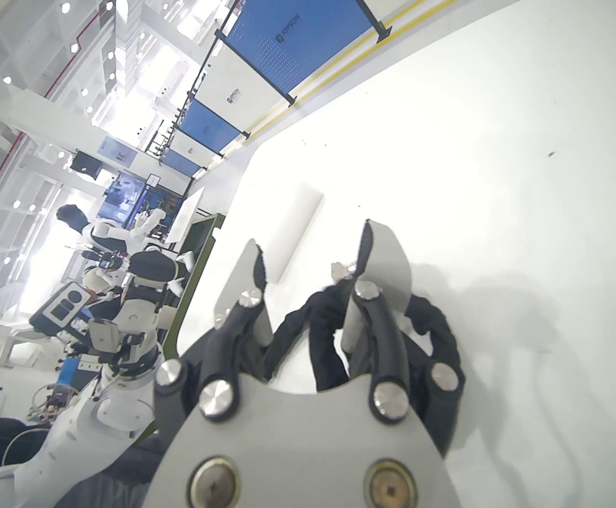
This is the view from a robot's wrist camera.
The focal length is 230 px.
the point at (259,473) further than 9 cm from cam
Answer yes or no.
no
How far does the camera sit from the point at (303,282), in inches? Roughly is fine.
It's about 12 in away.
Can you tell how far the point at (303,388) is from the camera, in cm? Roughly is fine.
24 cm.
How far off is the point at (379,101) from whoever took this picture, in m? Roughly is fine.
It's about 0.34 m away.
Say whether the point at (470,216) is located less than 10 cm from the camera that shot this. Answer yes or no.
no
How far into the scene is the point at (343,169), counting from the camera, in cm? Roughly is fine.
The point at (343,169) sits about 34 cm away.
